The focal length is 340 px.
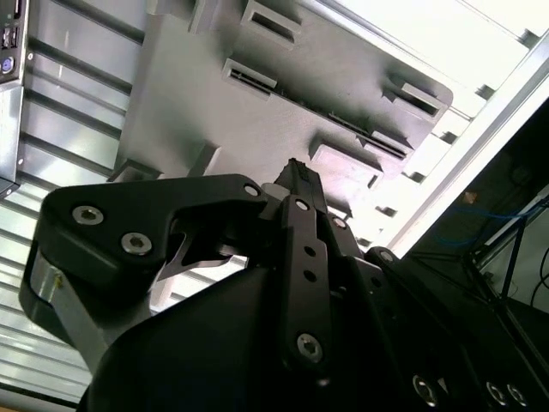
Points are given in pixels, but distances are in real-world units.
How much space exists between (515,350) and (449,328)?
3.998ft

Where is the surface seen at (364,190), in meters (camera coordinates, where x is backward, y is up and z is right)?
(-0.286, 0.010, 0.077)

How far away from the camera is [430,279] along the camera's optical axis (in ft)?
4.37

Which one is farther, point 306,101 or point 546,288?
point 546,288

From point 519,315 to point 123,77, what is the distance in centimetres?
157.5

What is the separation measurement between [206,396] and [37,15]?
0.28 meters

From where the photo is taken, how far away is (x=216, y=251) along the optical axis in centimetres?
11.3

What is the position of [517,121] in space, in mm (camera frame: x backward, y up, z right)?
(-255, 62, 186)

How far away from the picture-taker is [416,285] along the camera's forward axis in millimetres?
115

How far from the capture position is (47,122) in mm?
273

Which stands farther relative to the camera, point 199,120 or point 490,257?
point 490,257

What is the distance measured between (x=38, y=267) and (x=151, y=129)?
20.6 cm

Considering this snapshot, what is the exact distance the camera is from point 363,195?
0.948 feet

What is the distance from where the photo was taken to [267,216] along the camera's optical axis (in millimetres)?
119

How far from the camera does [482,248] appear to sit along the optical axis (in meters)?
1.20

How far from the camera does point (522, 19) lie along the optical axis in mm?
221

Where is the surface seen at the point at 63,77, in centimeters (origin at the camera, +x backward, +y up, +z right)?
(-25.4, 9.5, -15.8)

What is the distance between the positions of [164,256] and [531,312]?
5.545 feet

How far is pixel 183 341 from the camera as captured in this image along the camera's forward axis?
2.50 inches

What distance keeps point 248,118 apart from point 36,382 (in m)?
0.50

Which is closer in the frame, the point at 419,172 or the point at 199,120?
the point at 199,120

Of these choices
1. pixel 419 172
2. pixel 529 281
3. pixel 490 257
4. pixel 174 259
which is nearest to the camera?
pixel 174 259

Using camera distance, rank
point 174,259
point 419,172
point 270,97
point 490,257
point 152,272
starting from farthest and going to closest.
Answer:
point 490,257
point 419,172
point 270,97
point 174,259
point 152,272
